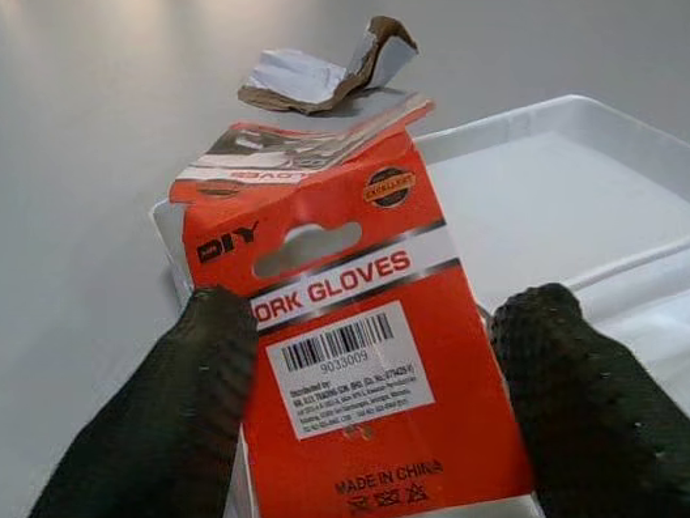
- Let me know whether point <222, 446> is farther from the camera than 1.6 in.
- Yes.
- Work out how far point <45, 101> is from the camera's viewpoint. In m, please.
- 0.267 m.
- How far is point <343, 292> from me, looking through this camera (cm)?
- 10.4 cm.
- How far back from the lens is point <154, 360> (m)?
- 0.075 m.
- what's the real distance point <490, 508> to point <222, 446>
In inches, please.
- 2.0 in.
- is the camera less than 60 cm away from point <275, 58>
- Yes.
